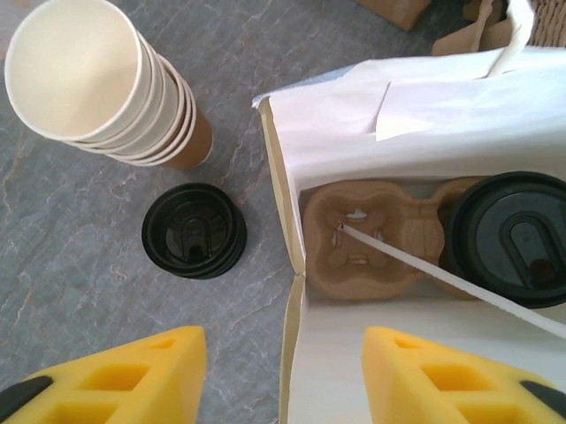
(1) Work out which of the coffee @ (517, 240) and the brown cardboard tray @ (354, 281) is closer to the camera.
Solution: That would be the coffee.
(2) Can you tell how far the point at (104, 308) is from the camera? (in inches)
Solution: Maybe 15.3 in.
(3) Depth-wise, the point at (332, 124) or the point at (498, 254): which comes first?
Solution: It looks like the point at (332, 124) is nearer.
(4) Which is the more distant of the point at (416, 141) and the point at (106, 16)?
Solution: The point at (106, 16) is more distant.
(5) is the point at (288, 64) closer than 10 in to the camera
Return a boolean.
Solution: false
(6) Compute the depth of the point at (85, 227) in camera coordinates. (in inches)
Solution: 15.6 in, roughly.
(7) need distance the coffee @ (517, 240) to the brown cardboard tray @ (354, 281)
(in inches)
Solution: 5.3 in or so.
